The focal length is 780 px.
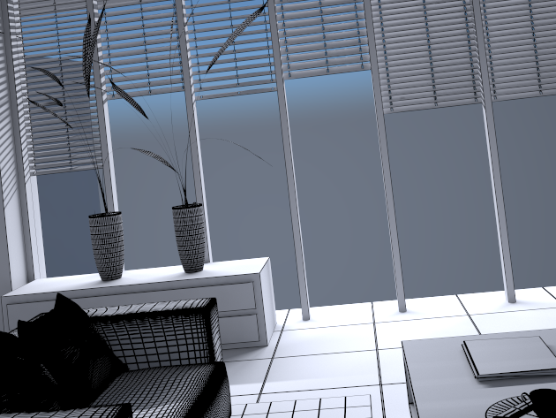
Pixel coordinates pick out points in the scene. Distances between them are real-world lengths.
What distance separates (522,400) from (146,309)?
6.13 ft

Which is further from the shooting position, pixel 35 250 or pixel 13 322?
pixel 35 250

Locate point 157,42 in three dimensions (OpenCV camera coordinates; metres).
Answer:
(-0.87, -1.19, 5.48)

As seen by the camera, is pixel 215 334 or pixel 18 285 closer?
pixel 215 334

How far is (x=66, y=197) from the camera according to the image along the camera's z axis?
16799 millimetres

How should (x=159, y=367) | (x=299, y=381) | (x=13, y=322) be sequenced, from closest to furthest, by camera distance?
1. (x=159, y=367)
2. (x=299, y=381)
3. (x=13, y=322)

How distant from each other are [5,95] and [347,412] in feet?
10.9

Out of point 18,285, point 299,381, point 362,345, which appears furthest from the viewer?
point 18,285

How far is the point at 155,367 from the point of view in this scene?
360 cm

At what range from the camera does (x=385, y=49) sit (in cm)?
533

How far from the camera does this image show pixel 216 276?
16.2 ft

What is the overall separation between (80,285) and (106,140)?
40.4 inches

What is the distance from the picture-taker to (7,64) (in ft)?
18.0

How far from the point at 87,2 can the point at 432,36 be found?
8.02ft

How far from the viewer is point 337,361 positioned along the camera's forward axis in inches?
176

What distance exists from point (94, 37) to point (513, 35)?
284cm

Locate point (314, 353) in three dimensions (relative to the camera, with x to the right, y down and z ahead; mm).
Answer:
(211, 826, 4650)

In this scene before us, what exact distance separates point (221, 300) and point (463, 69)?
7.41 ft

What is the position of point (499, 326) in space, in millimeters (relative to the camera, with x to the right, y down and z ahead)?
(1317, 689, 4786)

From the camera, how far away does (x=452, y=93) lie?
5324mm

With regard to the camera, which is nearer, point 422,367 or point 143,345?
point 422,367

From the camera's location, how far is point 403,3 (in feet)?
17.4

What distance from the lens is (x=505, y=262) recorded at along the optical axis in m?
5.30
